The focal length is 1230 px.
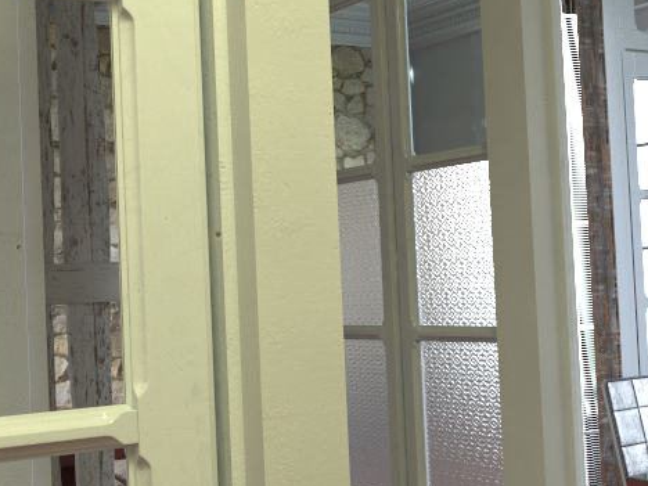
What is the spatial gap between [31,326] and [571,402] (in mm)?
1201

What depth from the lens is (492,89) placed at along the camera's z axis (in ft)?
8.87

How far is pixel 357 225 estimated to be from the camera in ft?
11.0

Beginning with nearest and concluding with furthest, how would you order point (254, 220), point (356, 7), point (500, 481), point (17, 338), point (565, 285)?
point (254, 220)
point (17, 338)
point (565, 285)
point (500, 481)
point (356, 7)

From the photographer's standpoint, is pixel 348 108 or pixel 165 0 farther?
pixel 348 108

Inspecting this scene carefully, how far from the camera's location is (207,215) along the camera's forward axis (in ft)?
4.16

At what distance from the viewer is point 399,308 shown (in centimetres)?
320

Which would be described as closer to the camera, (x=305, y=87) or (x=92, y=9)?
(x=305, y=87)

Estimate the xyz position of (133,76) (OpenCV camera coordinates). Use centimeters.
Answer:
(-19, -16, 121)

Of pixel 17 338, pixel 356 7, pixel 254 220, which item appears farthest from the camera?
pixel 356 7

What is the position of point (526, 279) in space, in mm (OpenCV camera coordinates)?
(437, 77, 2623)

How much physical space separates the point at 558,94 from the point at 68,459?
2522 millimetres

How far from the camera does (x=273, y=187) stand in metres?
1.24

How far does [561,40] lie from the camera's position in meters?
2.67

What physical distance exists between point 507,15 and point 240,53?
1.53 m

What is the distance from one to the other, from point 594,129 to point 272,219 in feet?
12.0

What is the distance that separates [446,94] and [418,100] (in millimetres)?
114

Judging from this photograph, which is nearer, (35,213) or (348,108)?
(35,213)

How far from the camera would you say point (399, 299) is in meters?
3.20

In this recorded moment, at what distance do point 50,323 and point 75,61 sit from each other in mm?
783

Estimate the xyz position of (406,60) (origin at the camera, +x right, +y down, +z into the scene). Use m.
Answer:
(0.21, -0.47, 3.14)

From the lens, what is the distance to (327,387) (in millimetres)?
1260

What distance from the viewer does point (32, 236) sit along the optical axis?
6.64 feet
